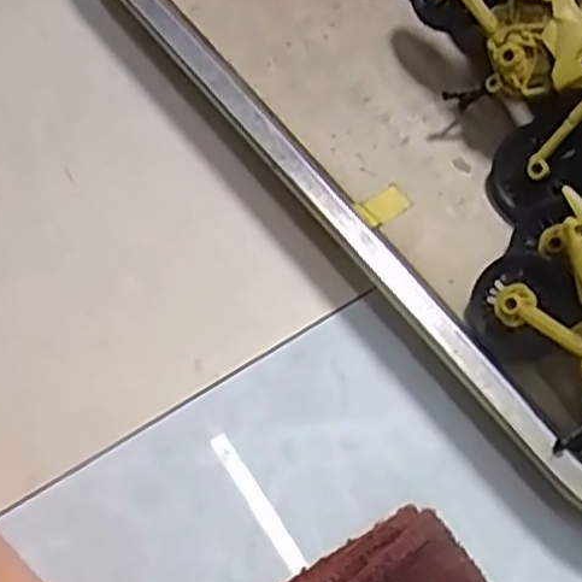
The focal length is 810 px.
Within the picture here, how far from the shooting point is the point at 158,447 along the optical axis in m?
0.270

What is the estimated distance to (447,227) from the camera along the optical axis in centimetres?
30.8

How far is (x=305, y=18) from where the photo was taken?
35.5 cm

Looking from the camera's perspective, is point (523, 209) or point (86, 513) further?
point (523, 209)

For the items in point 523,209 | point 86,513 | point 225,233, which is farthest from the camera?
point 225,233

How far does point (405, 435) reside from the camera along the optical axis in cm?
27.7

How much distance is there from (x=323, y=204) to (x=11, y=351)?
5.29 inches

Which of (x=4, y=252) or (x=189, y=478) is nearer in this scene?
(x=189, y=478)

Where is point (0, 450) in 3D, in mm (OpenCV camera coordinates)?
(-115, 63, 320)

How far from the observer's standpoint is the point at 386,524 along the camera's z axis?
0.824 feet

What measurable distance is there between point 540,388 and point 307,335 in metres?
0.085

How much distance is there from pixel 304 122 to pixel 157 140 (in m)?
0.060

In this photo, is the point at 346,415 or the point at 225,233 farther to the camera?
the point at 225,233

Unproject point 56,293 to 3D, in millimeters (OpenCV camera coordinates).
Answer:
(-91, 1, 317)

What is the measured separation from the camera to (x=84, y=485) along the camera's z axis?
0.265 m

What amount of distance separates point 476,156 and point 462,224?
0.114ft

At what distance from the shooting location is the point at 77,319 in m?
0.323

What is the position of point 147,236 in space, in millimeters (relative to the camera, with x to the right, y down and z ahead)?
(-58, -22, 331)

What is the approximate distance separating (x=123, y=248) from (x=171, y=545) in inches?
4.88

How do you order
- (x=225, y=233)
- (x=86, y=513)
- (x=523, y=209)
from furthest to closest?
(x=225, y=233) > (x=523, y=209) > (x=86, y=513)

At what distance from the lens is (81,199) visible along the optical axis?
320 millimetres

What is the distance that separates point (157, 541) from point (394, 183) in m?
0.161

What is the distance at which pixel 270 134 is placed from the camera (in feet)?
0.988
